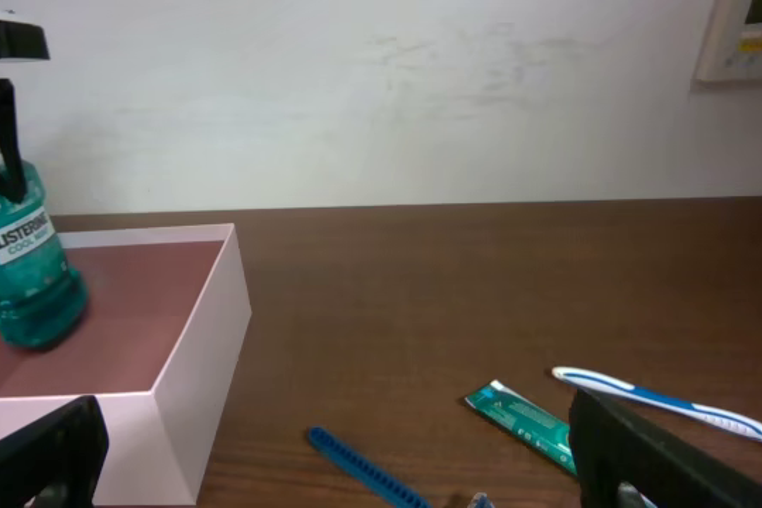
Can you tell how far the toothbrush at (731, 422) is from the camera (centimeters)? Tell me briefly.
27.5 cm from the camera.
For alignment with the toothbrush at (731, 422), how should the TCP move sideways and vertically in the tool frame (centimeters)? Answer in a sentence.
The move is 24.6 cm right and 13.7 cm down.
